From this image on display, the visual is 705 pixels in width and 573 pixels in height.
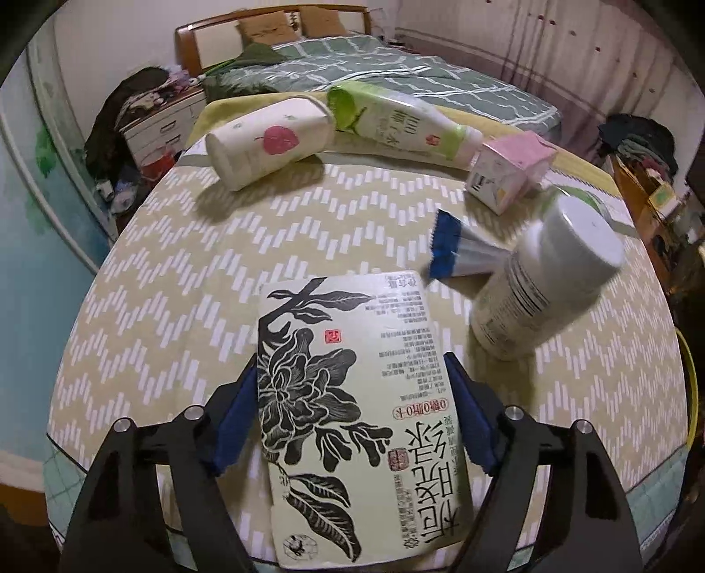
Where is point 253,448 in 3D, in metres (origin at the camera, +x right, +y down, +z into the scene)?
(-0.044, 0.072, 0.104)

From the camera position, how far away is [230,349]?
0.129 m

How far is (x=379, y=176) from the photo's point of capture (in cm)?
21.0

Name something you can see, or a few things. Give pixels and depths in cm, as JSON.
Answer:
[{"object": "white bottle", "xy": [542, 282], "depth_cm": 8.5}, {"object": "green-and-white bottle", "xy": [397, 128], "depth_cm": 21.1}, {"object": "carton", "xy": [353, 414], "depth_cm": 8.7}]

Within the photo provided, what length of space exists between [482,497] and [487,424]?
67 mm

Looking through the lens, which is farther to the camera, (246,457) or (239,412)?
(246,457)

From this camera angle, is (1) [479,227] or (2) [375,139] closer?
(1) [479,227]

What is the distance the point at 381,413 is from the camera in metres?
0.088

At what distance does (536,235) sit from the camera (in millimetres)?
89

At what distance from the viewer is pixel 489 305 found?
12.1cm

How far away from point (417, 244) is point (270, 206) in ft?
0.353

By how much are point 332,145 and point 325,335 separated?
0.671 ft

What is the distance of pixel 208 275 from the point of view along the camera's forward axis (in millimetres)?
153

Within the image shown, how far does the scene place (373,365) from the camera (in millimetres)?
98

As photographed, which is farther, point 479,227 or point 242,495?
point 479,227

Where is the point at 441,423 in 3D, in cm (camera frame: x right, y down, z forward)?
(3.2, 4.7, 8.4)

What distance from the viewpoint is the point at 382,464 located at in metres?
0.077

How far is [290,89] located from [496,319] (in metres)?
1.172
